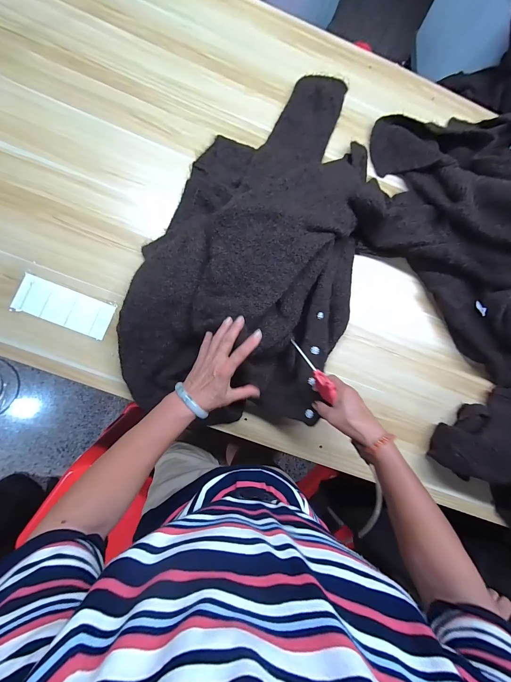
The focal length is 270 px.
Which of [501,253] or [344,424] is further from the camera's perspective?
[501,253]

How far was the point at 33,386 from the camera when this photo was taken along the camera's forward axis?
1145 mm

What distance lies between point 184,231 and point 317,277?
291mm

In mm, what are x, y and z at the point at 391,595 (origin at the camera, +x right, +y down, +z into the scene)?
(117, 219, 229)

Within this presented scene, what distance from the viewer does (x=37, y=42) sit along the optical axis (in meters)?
0.57

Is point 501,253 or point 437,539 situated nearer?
point 437,539

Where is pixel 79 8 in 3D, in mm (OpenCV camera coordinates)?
(-399, -753, 600)

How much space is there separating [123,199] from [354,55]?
664 mm

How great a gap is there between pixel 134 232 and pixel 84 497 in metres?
0.49

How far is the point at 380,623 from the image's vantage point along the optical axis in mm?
206

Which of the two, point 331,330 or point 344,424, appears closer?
point 344,424

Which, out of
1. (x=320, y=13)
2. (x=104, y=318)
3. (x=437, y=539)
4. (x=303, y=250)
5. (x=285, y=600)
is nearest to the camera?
(x=285, y=600)

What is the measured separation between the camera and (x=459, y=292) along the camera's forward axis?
0.59m

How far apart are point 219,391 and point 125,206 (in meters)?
0.47

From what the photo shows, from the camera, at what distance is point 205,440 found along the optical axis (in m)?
0.77

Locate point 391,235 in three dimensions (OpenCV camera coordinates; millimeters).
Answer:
(295, -229, 574)

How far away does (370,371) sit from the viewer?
24.54 inches

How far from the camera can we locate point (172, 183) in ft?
1.93

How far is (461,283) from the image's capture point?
0.59 metres

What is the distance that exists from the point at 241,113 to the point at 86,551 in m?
0.82

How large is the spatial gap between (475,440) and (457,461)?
5.9cm

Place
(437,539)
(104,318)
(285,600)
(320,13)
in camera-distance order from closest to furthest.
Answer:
(285,600) < (437,539) < (104,318) < (320,13)

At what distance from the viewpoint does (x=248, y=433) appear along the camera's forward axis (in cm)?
57.1
